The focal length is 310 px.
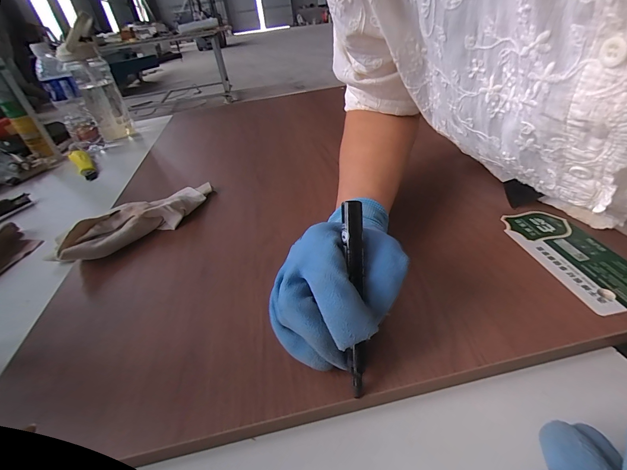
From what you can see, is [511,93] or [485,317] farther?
[485,317]

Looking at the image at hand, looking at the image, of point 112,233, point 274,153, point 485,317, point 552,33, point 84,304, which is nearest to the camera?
point 552,33

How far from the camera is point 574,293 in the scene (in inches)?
10.08

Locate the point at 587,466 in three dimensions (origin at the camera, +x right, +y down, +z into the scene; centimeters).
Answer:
(12.5, 10.6, 14.0)

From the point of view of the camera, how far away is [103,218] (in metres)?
0.38

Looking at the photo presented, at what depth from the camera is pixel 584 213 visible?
0.31 metres

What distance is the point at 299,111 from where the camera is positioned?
0.73 meters

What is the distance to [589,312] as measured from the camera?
0.786 feet

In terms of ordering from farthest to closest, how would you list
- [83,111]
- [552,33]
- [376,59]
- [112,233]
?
[83,111]
[112,233]
[376,59]
[552,33]

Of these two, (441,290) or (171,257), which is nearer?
(441,290)

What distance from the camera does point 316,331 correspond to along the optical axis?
0.20m

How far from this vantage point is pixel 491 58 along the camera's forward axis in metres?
0.18

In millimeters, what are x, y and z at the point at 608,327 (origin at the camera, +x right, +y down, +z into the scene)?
(219, 69, 227)

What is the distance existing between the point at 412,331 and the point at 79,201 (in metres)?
0.67

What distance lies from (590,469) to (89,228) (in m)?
0.47

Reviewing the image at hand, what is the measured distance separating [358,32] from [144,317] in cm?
31.2

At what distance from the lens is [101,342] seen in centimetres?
26.8

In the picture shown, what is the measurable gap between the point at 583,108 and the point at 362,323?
0.16m

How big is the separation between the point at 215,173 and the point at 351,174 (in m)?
0.28

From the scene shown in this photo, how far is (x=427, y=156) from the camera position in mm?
459

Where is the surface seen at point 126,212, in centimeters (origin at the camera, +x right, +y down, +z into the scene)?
(-23.5, -2.8, 38.4)

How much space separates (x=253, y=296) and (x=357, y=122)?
0.746ft

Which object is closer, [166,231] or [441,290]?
[441,290]
